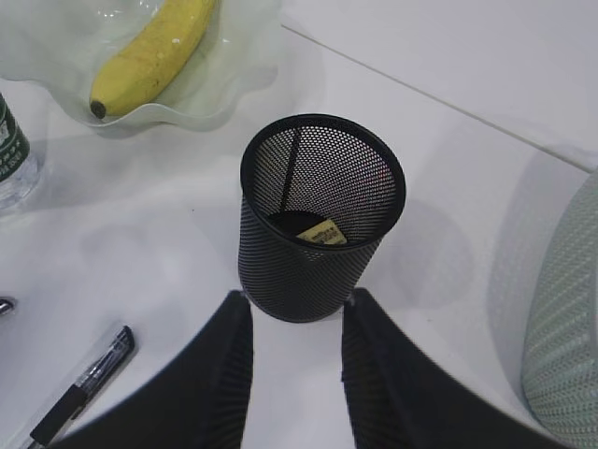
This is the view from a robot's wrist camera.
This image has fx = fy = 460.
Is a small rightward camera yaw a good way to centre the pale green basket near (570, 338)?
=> yes
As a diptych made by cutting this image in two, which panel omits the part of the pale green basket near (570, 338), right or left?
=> left
